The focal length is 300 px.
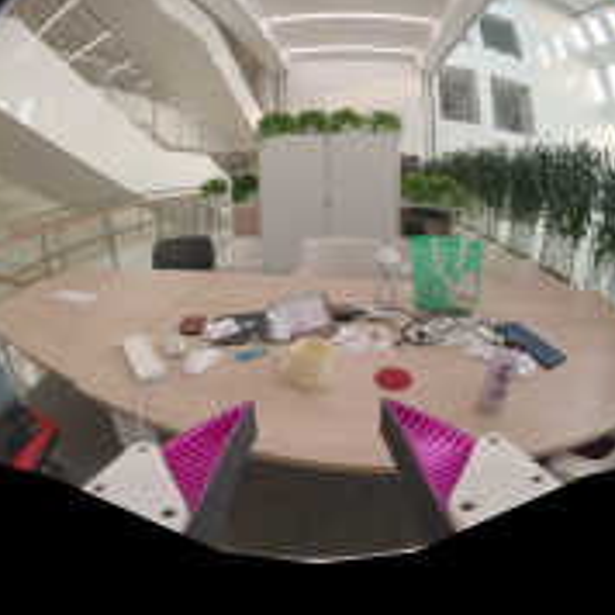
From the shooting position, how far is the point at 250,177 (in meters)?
3.45

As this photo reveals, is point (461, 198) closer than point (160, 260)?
No

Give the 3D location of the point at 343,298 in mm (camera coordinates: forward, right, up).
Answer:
(1154, 138, 32)

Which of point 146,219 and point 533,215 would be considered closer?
point 533,215

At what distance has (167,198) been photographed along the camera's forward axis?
14.251 feet

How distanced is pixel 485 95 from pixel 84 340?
8.24 meters

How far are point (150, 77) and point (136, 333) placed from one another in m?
5.46

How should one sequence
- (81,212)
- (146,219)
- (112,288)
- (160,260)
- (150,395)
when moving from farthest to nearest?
(146,219) → (81,212) → (160,260) → (112,288) → (150,395)

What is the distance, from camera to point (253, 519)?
1.24m

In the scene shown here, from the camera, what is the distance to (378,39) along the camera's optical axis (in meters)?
5.15

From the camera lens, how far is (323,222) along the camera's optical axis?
3299 millimetres

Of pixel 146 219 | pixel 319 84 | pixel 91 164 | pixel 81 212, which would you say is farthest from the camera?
pixel 319 84

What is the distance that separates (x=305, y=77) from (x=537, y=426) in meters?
9.26

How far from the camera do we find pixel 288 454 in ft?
1.62

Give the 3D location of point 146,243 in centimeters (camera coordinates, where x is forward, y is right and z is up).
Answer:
(434.6, -263.2, 99.9)

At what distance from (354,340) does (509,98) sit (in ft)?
24.90

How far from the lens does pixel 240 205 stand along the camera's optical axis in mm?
3463

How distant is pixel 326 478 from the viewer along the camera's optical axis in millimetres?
1495

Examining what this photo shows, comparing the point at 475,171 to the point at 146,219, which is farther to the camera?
the point at 146,219

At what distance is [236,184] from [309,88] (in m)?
5.80

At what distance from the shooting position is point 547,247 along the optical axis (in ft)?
8.87

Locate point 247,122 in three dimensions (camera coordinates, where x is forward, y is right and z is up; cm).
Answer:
(624.0, -152.4, 445.1)

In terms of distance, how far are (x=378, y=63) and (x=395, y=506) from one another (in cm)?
925.2
